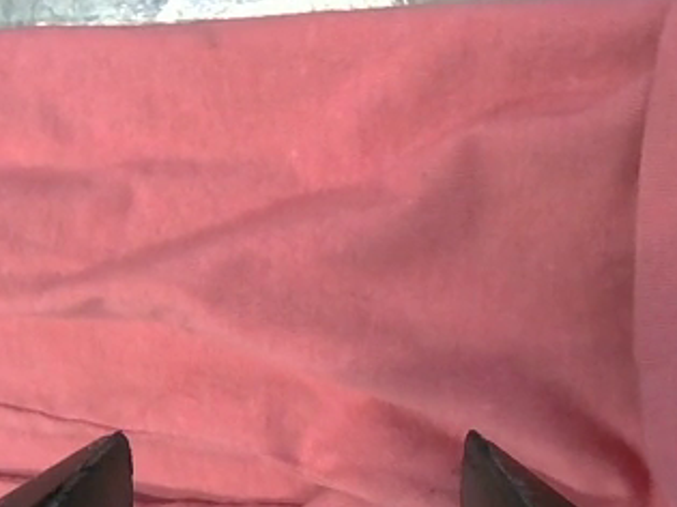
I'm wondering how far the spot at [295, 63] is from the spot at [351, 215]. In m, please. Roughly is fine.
About 0.04m, straight-line.
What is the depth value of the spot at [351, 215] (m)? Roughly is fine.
Looks like 0.21m.
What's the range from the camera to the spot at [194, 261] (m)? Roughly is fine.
0.22m or so.
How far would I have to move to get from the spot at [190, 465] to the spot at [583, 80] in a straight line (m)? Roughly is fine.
Estimated: 0.15m.
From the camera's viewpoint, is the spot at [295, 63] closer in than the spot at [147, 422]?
yes
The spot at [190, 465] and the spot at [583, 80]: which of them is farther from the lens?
I'd go with the spot at [190, 465].
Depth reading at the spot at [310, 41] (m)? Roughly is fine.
Estimated at 0.20m.
